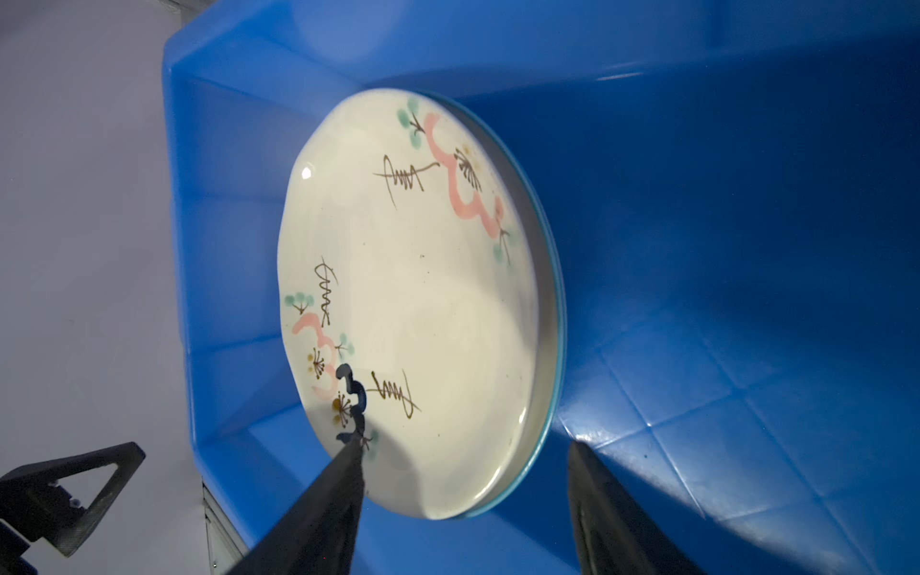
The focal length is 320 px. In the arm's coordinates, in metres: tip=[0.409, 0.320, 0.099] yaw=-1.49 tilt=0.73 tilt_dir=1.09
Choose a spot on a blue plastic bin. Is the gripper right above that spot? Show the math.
Blue plastic bin: at (710, 132)
Where the gripper would land: (512, 416)
Error right in the image ≈ 0.053 m
Error up in the image ≈ 0.096 m
Image right, in the arm's axes = (cos(yaw), sin(yaw)) = (cos(-1.49), sin(-1.49)) = (0.081, -0.997)
Image up, in the arm's axes = (-sin(yaw), cos(yaw)) = (0.997, 0.081)
Move = error right * image right + error up * image up = 0.053 * (0.081, -0.997) + 0.096 * (0.997, 0.081) = (0.100, -0.045) m
New position = tip + move = (0.409, 0.320) + (0.100, -0.045) = (0.509, 0.275) m
Distance to move = sqrt(0.100^2 + (-0.045)^2) = 0.110 m
Lined up (within 0.02 m)? 0.110 >= 0.02, so no
